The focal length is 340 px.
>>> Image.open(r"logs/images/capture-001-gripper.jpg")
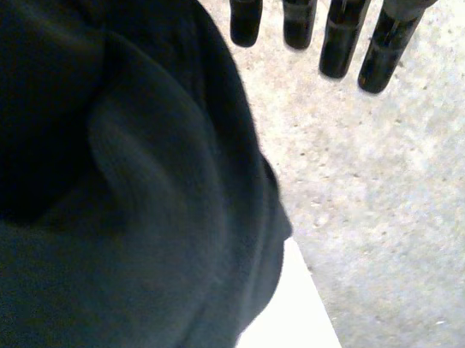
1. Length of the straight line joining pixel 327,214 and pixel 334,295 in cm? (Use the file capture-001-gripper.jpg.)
15.7 centimeters.
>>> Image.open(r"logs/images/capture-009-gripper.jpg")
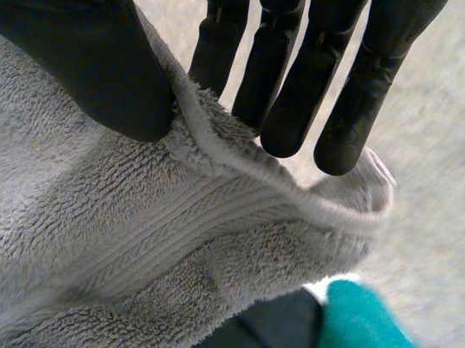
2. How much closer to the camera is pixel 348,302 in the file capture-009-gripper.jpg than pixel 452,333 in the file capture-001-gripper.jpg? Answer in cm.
30.8 centimeters.
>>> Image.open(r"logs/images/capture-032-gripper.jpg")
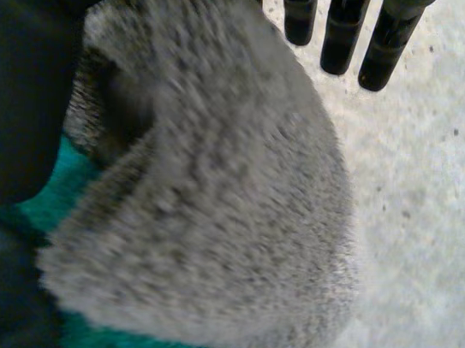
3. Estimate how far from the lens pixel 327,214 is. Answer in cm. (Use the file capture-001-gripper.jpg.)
52.8 centimeters.
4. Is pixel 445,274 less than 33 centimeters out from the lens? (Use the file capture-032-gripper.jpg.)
No.
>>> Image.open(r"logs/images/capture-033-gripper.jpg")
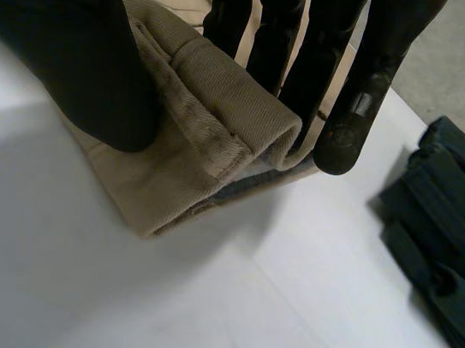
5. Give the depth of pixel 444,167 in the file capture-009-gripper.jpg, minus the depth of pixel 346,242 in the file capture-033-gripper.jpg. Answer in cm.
30.6 centimeters.
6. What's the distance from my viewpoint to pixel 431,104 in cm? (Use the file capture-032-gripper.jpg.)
50.3 centimeters.
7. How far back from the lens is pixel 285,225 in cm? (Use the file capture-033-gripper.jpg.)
17.4 centimeters.
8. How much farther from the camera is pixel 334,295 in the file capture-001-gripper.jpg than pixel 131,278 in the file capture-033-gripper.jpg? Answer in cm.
46.9 centimeters.
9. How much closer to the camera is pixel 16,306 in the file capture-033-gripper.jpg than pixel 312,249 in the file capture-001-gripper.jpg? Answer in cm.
45.7 centimeters.
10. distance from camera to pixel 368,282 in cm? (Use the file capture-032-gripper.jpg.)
50.7 centimeters.
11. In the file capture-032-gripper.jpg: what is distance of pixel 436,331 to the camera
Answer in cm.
48.8 centimeters.
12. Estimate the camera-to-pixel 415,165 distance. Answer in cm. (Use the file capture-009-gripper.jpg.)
52.0 centimeters.
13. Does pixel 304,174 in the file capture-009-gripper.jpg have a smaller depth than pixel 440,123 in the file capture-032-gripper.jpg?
No.
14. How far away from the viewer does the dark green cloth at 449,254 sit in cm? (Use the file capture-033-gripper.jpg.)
19.7 centimeters.
